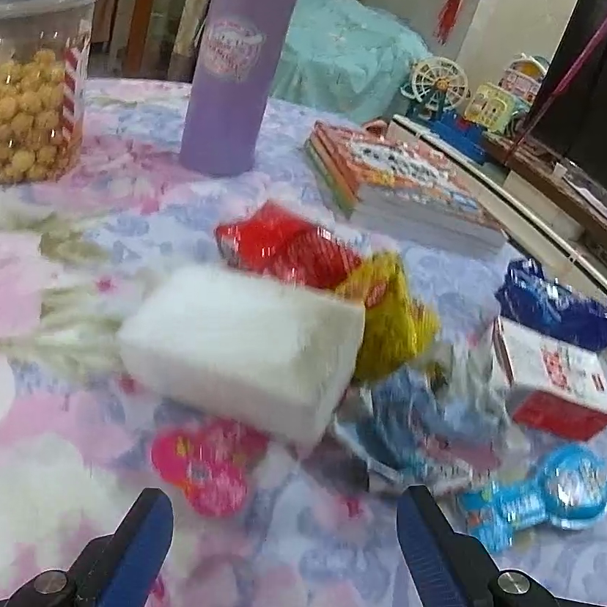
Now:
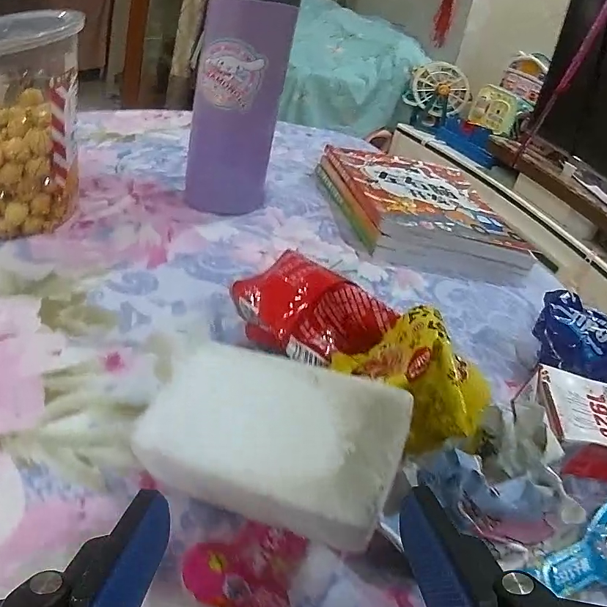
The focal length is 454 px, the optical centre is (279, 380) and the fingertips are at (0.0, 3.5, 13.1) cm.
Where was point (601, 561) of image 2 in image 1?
[550, 498]
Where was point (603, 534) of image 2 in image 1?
[554, 476]
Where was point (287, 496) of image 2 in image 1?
[248, 380]
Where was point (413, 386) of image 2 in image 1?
[370, 313]
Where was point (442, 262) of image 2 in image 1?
[416, 232]
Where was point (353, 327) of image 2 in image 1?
[322, 267]
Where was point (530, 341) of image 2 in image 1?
[493, 306]
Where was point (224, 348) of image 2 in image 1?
[204, 268]
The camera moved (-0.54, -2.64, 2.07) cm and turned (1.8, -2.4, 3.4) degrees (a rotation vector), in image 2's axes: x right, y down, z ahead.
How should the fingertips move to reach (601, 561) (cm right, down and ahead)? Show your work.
Match in image 1: (550, 498)
Lens distortion: too large to triangulate
Estimated depth ≈ 15.3 cm
Right of the camera ≈ 14.4 cm
Down from the camera ≈ 8.1 cm
From the fingertips = (right, down, depth) - fingertips = (14.4, 8.1, 15.3) - (0.0, 3.5, 13.1) = (14.4, 4.6, 2.2) cm
Would closing now pinch that exact spot? no
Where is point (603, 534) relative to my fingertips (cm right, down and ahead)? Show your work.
Match in image 1: (554, 476)
Lens distortion: too large to triangulate
Estimated depth ≈ 16.1 cm
Right of the camera ≈ 15.0 cm
Down from the camera ≈ 7.1 cm
From the fingertips = (right, down, depth) - fingertips = (15.0, 7.1, 16.1) - (0.0, 3.5, 13.1) = (15.0, 3.6, 3.0) cm
Would closing now pinch that exact spot? no
